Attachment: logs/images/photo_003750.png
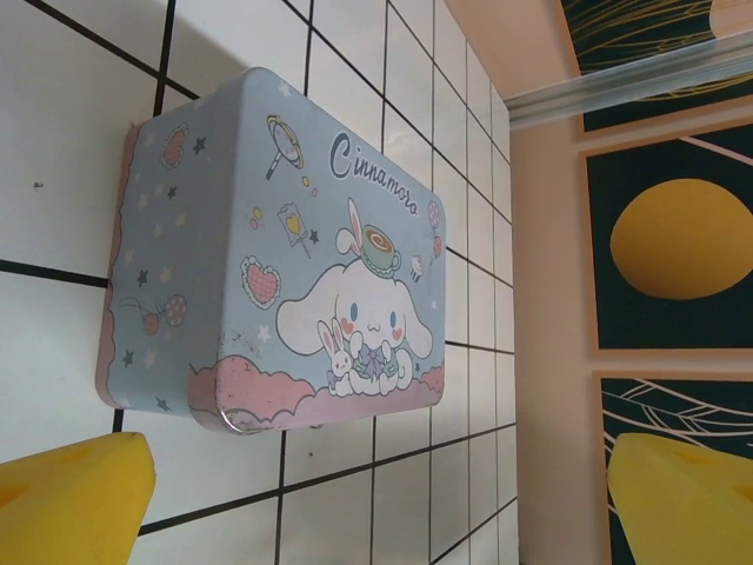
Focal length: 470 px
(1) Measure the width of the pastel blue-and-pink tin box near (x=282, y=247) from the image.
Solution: 12.6 cm
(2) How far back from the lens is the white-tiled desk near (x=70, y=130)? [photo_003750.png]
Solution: 18.0 cm
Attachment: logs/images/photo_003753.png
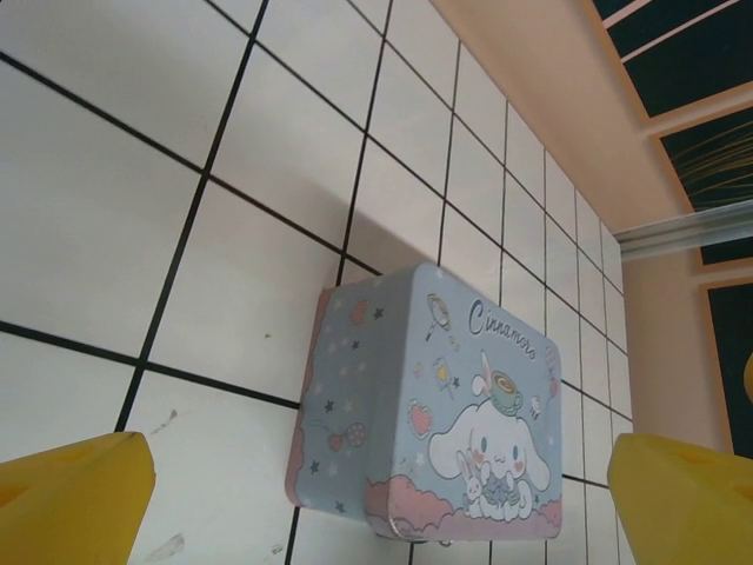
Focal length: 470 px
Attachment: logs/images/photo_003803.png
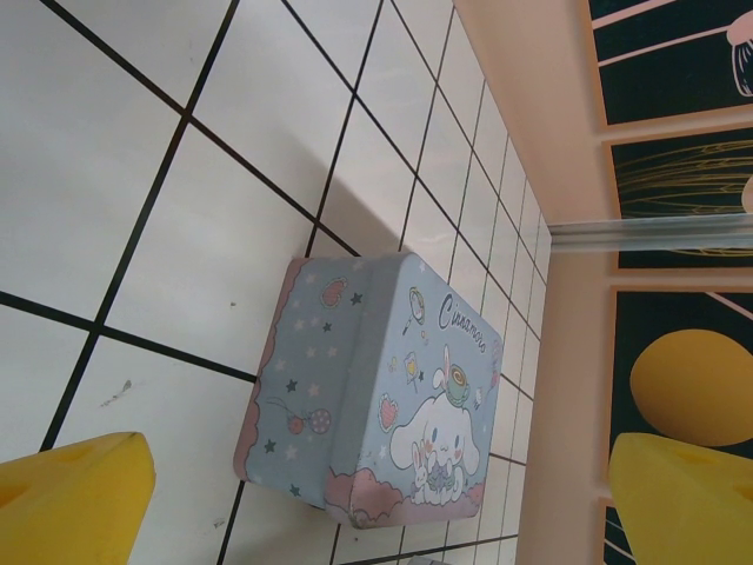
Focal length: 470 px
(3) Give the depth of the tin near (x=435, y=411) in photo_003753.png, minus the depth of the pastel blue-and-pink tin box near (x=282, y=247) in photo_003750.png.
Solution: 5.3 cm
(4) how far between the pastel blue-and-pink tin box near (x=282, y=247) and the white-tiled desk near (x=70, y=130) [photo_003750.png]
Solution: 9.8 cm
